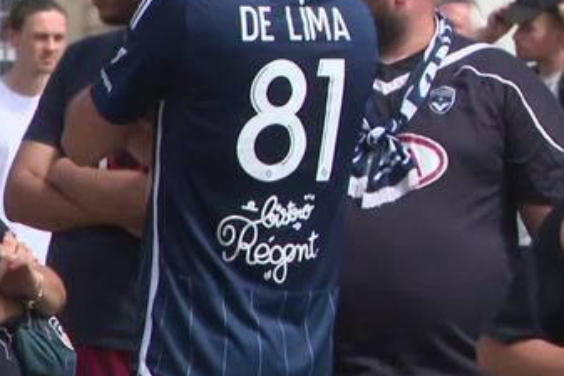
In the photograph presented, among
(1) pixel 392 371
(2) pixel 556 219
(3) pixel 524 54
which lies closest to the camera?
(2) pixel 556 219

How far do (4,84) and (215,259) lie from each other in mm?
10337

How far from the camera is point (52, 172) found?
12333 millimetres

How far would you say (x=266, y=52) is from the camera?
11.0 m

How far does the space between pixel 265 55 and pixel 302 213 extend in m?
0.33

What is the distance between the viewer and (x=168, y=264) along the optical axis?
11.0 m

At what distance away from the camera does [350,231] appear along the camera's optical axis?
12906 millimetres

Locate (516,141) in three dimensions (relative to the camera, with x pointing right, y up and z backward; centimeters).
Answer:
(52, 10, -1300)

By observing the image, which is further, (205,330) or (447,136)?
(447,136)

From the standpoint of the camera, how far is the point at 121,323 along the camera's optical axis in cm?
1324

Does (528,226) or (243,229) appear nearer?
(243,229)

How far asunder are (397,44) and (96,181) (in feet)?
3.93

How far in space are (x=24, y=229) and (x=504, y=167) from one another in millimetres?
5861

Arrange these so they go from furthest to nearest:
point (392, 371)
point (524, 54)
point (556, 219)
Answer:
point (524, 54) > point (392, 371) > point (556, 219)

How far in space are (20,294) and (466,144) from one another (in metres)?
1.62

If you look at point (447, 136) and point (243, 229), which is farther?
point (447, 136)

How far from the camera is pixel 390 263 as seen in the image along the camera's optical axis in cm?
1287

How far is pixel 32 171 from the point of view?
40.8 feet

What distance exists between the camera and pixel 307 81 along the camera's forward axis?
36.5ft

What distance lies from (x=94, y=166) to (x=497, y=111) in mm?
1366

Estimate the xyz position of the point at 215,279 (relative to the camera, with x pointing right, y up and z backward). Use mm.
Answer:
(-125, -171, -10940)

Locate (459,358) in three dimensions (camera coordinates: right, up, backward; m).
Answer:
(0.39, -0.38, -12.96)

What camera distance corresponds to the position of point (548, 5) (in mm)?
23003
